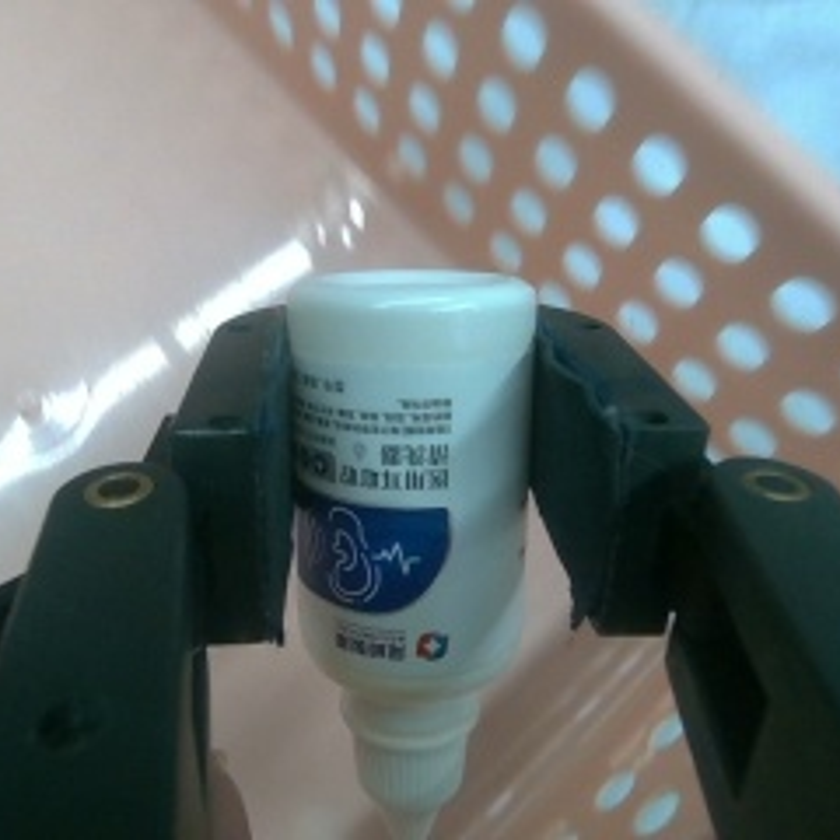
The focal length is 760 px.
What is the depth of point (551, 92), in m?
0.125
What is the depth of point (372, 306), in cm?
8.3
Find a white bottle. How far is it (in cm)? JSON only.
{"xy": [411, 341], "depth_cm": 8.2}
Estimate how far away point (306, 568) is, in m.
0.095
